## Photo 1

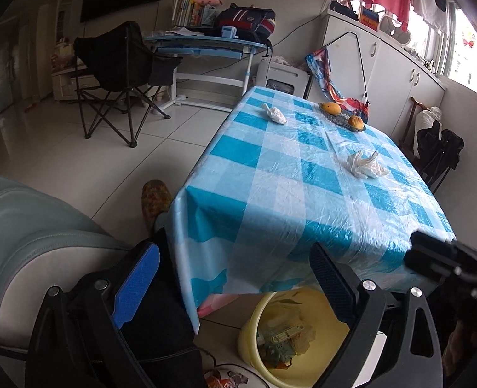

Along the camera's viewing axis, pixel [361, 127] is 40.6 centimeters out.
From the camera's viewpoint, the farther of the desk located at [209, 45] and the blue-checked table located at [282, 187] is the desk.
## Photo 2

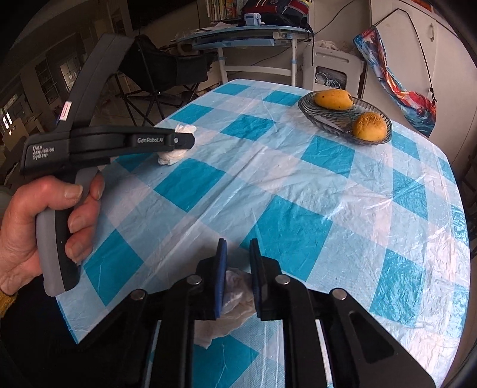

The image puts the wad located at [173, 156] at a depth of 18.5 centimeters.
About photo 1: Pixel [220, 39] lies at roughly 80.5 centimeters from the camera.
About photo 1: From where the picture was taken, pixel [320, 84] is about 105.3 centimeters away.
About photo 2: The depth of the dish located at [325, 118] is 22.1 centimeters.
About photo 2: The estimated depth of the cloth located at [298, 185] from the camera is 15.8 centimeters.
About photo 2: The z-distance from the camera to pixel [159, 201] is 16.2 centimeters.
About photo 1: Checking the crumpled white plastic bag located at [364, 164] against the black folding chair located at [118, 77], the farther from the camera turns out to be the black folding chair.
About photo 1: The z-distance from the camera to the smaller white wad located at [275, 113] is 32.4 centimeters.
